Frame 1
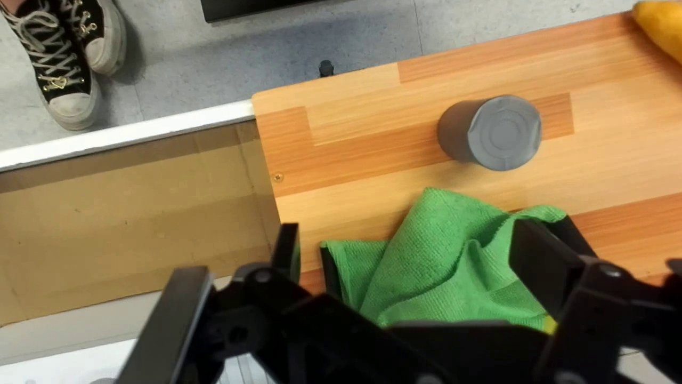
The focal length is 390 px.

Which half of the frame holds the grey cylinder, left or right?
right

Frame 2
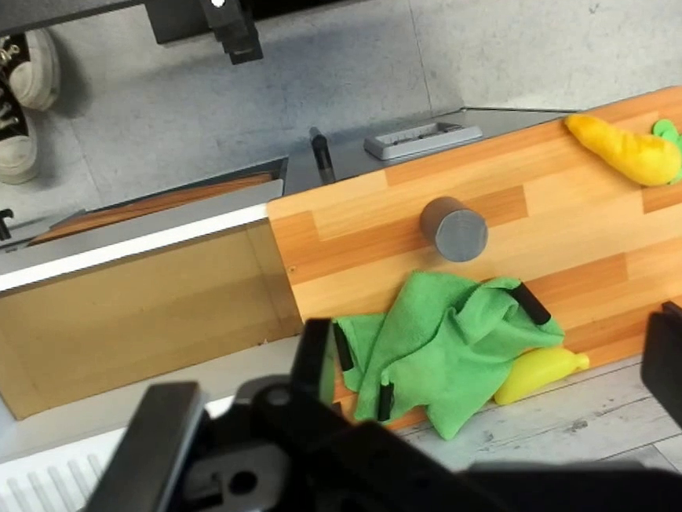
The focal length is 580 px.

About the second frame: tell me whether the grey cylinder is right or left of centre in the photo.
right

